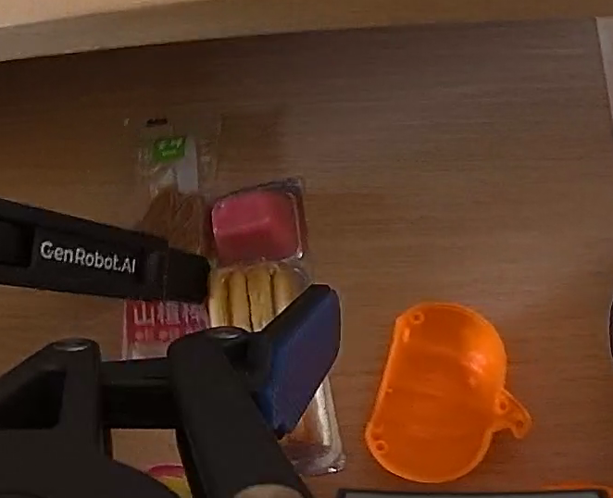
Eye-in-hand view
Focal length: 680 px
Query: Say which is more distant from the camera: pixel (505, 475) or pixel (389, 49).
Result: pixel (389, 49)
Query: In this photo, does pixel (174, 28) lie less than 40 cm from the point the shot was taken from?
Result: Yes
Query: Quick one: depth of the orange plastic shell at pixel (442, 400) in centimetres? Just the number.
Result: 22.1
